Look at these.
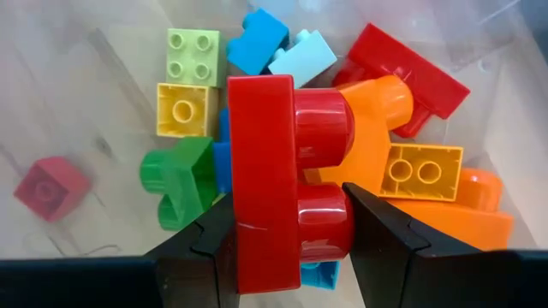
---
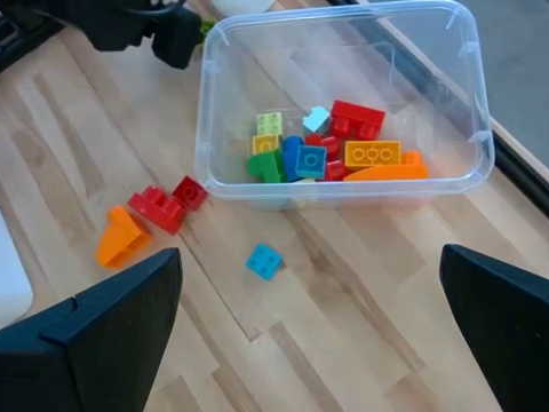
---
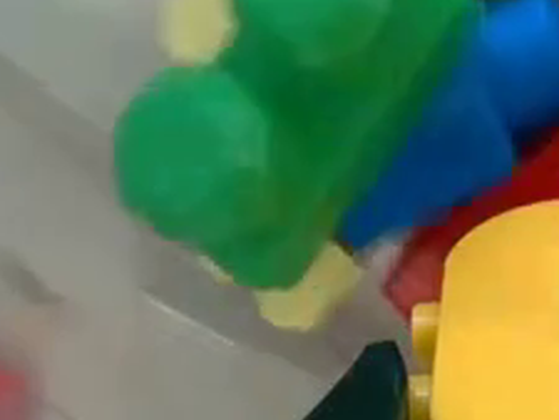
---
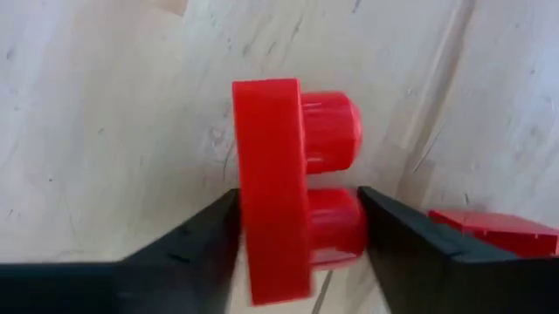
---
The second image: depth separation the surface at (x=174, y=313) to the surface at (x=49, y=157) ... 17.4 inches
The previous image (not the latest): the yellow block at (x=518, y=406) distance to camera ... 3.5 inches
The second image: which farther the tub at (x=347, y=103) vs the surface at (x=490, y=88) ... The surface at (x=490, y=88)
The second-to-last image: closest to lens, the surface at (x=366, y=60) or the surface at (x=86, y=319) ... The surface at (x=366, y=60)
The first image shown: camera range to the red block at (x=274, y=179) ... 3.1 inches
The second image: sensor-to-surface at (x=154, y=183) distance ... 19.9 inches
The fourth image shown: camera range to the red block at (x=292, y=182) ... 3.2 inches
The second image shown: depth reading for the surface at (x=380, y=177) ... 16.8 inches
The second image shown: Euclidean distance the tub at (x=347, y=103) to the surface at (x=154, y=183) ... 10.7 inches
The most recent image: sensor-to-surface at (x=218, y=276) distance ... 3.0 inches
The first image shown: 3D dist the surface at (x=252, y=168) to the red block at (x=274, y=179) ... 0.3 inches
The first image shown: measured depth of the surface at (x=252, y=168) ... 3.0 inches
